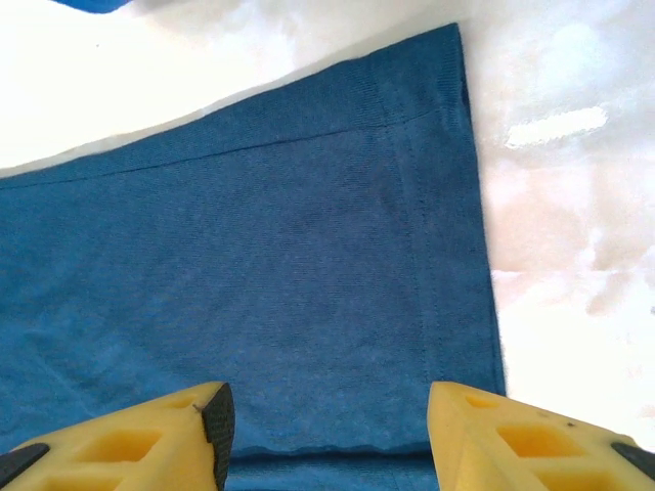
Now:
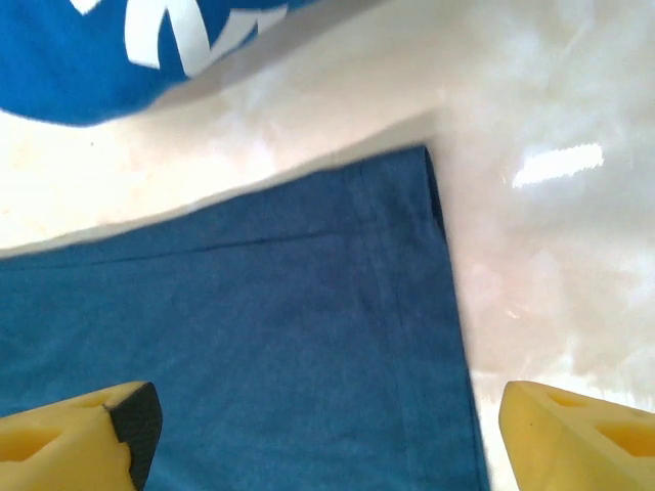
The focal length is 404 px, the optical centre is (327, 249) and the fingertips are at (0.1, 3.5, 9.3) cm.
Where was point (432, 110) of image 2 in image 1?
out of view
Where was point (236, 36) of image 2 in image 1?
out of view
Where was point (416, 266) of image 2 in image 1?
[441, 160]
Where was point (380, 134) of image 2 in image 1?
[409, 17]
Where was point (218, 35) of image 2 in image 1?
out of view
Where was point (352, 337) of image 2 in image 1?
[373, 239]
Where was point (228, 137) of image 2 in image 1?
[246, 31]
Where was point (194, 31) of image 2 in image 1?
out of view
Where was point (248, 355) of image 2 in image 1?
[265, 266]
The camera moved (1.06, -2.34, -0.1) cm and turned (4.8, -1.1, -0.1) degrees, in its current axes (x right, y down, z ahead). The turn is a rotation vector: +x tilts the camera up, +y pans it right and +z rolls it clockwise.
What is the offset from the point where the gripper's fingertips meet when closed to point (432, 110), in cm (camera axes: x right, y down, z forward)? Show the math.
In image 1: out of view, so can't triangulate
Depth ~ 12.2 cm
Right of the camera = (x - centre x) * depth / focal length = (432 - 327) * 12.2 / 404 = 3.2 cm
Down from the camera = (y - centre y) * depth / focal length = (110 - 249) * 12.2 / 404 = -4.2 cm
From the fingertips = (right, down, depth) - fingertips = (3.2, -4.2, 12.2) - (0.1, 3.5, 9.3) = (3.1, -7.7, 2.9) cm
Would the fingertips close on that exact spot? no
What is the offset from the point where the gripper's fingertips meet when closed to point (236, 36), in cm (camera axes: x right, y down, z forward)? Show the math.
In image 1: out of view, so can't triangulate
Depth ~ 9.4 cm
Right of the camera = (x - centre x) * depth / focal length = (236 - 327) * 9.4 / 404 = -2.1 cm
Down from the camera = (y - centre y) * depth / focal length = (36 - 249) * 9.4 / 404 = -5.0 cm
From the fingertips = (right, down, depth) - fingertips = (-2.1, -5.0, 9.4) - (0.1, 3.5, 9.3) = (-2.2, -8.5, 0.1) cm
Would the fingertips close on that exact spot? no
